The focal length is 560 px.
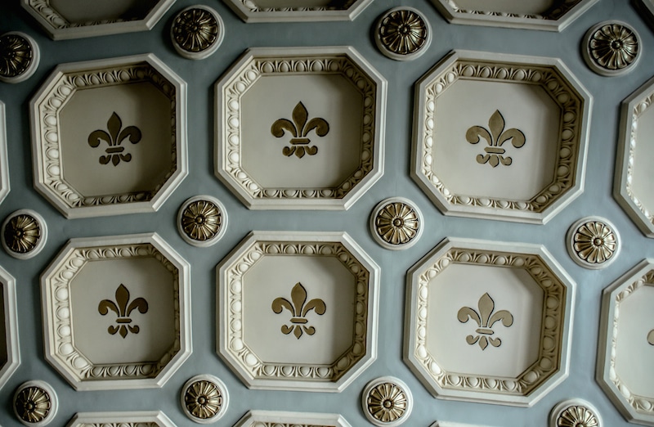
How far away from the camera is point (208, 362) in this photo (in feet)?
15.8

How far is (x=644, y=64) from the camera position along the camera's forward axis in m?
4.25

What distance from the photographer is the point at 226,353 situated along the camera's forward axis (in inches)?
185

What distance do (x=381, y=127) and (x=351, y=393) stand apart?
2250 mm

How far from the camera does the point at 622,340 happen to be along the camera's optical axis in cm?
465

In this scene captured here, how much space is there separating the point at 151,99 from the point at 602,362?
4.29m

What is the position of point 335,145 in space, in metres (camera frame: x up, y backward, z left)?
(0.56, -4.56, -0.07)

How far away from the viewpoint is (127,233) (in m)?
4.66

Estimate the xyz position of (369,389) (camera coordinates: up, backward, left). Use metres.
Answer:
(-1.48, -4.69, -0.35)

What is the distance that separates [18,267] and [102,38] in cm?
208

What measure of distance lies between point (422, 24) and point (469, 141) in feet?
3.23

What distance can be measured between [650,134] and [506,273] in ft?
5.12

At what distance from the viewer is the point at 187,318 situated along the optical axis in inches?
186

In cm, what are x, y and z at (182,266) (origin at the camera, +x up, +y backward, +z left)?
(-44, -464, 120)

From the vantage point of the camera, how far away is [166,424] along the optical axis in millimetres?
4805

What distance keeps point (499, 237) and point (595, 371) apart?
1.39 meters

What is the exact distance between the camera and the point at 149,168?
185 inches

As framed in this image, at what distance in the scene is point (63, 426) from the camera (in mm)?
4902
